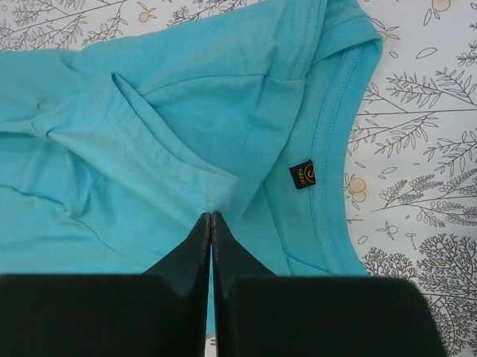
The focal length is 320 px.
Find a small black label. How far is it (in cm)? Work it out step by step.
Location: (302, 173)
Endpoints: (300, 164), (307, 186)
Apparent span = sqrt((307 - 300)**2 + (186 - 164)**2) = 23 px
Physical span ~ 1.6 cm
Depth = focal length * physical span / apparent span = 320 * 1.6 / 23 = 22.3 cm
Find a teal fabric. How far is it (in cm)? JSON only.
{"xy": [92, 154], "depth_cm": 23.3}
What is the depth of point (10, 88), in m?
0.293
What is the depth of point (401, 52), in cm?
20.4
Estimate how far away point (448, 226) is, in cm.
20.3
